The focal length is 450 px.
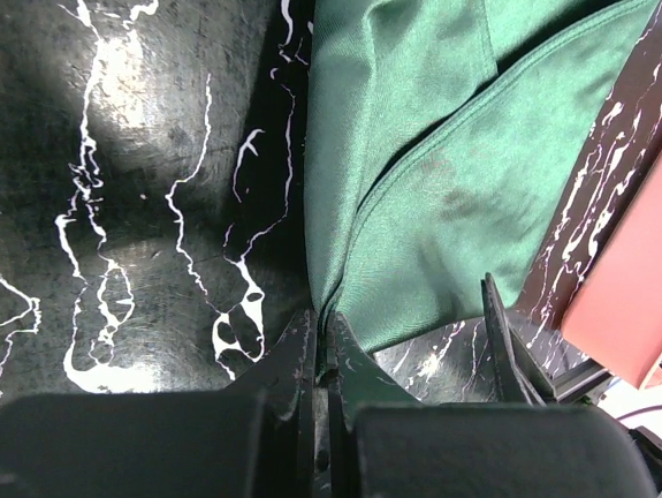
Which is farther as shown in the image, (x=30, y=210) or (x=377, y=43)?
(x=377, y=43)

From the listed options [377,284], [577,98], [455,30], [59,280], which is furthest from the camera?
[577,98]

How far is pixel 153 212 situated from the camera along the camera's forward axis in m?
0.151

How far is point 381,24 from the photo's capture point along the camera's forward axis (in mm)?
164

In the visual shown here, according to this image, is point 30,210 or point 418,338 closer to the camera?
point 30,210

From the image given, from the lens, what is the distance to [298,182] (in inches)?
7.12

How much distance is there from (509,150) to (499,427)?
0.237m

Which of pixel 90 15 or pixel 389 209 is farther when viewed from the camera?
pixel 389 209

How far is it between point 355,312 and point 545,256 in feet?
0.634

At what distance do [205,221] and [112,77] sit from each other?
0.056 m

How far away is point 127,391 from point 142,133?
0.107 meters

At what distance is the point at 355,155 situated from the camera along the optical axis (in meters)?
0.162

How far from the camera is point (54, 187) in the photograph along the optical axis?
0.131 meters

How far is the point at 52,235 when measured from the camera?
13.6cm

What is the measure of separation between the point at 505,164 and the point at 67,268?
21.8 cm

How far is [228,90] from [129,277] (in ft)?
0.237

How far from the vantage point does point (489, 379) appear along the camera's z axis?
1.275 feet

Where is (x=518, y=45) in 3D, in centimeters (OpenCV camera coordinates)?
(9.0, -9.7, 21.6)

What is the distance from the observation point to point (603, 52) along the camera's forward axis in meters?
0.248

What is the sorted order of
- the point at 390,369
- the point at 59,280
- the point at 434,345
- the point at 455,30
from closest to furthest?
the point at 390,369
the point at 59,280
the point at 455,30
the point at 434,345

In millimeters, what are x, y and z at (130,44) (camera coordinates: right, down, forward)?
(-56, -57, 127)

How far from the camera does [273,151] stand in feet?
0.550

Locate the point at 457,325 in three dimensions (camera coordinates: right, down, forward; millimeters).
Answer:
(88, 53, 311)
